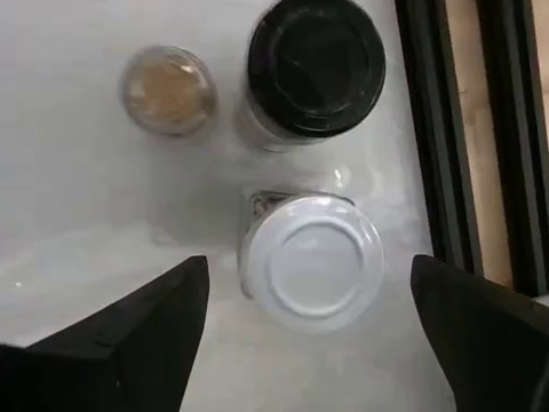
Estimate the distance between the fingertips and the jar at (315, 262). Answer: 0.9 centimeters in a straight line.
